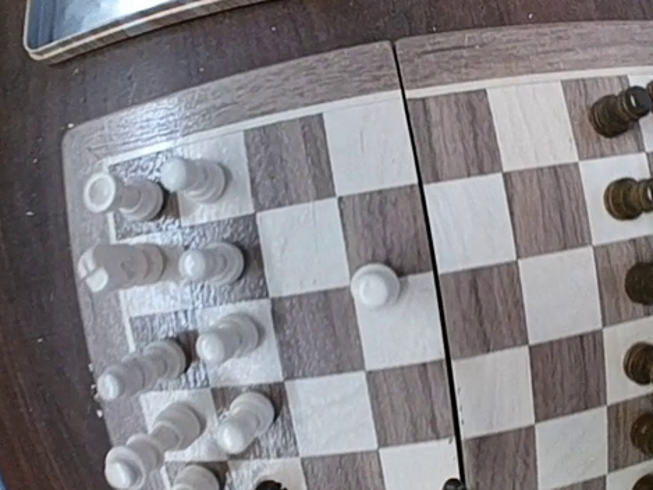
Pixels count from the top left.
- distance camera to point x=96, y=318: 17.8 cm
- distant one of point x=61, y=43, point x=511, y=332: Point x=61, y=43
- range to point x=107, y=144: 17.6 cm
- depth of point x=259, y=102: 16.6 cm
- point x=270, y=365 depth from viewpoint: 16.6 cm
- distance point x=96, y=318 to point x=107, y=144: 7.1 cm
- point x=269, y=121 depth value: 16.6 cm
